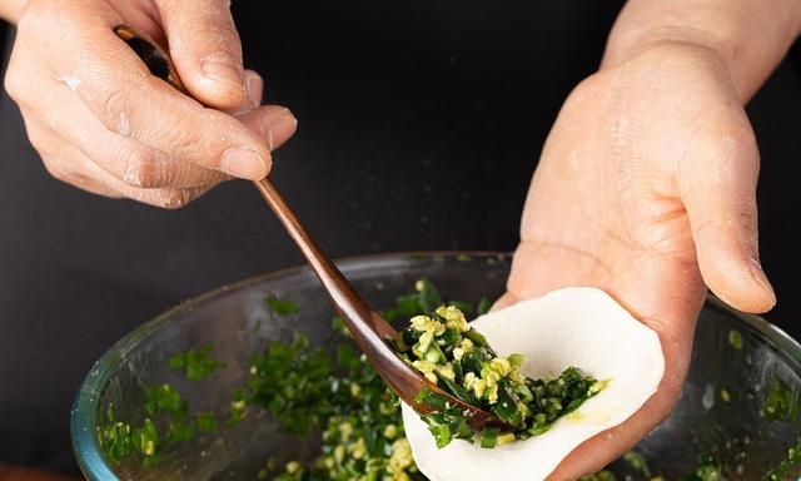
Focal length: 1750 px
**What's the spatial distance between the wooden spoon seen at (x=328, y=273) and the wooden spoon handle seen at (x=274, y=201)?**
Around 0.032m.

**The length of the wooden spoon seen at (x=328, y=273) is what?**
Around 0.183m.

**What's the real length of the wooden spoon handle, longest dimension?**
Around 0.139m.

